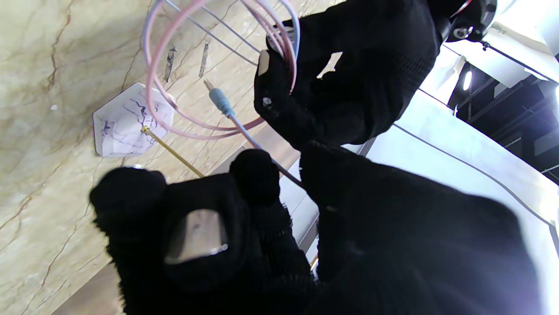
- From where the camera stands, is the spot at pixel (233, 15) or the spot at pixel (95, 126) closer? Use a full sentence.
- In the depth comparison of the spot at pixel (233, 15) and the spot at pixel (95, 126), the closer one is the spot at pixel (95, 126).
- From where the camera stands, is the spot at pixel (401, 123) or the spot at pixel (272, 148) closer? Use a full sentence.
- In the depth comparison of the spot at pixel (401, 123) and the spot at pixel (272, 148), the closer one is the spot at pixel (272, 148).
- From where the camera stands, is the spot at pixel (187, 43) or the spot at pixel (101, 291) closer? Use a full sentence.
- In the depth comparison of the spot at pixel (187, 43) and the spot at pixel (101, 291), the closer one is the spot at pixel (187, 43).
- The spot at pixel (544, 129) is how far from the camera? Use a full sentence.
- The range from the camera to the spot at pixel (544, 129) is 291.9 centimetres.
